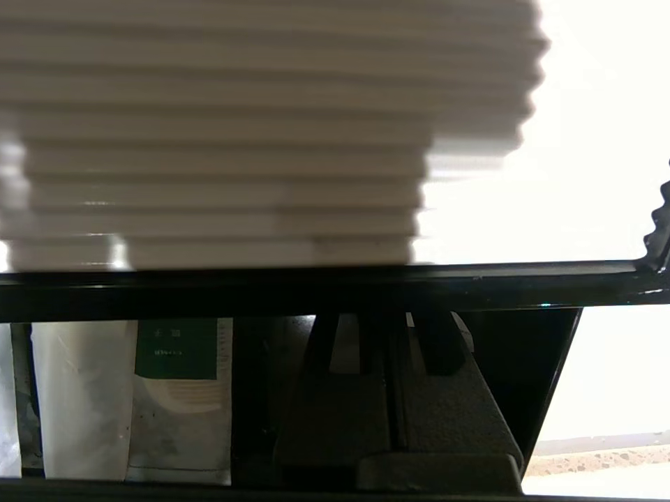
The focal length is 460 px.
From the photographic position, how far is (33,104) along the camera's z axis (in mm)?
61

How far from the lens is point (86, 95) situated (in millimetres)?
61

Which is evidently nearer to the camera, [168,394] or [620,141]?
[620,141]

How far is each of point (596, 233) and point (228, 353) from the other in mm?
107

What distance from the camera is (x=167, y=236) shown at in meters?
0.071

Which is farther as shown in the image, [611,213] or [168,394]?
[168,394]

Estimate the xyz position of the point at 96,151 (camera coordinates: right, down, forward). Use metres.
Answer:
(-0.034, -0.014, 0.064)

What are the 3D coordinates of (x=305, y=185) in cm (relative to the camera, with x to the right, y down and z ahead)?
(-0.5, -1.0, 7.0)

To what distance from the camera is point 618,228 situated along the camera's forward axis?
0.084 metres

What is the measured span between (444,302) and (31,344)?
0.398 ft

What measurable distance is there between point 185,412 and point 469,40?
138mm

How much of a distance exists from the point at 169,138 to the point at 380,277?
1.56 inches

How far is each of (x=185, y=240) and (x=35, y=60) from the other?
32mm

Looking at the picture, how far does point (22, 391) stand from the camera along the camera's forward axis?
0.139 m

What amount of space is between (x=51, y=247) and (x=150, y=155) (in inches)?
0.86

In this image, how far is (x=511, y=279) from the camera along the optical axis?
3.19 inches

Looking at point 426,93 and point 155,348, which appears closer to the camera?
point 426,93

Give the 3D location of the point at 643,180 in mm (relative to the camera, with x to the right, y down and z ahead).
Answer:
(56, -13, 81)

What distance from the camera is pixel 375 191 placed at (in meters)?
0.072

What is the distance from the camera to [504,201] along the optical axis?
0.077 m

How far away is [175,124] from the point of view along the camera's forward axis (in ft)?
0.210
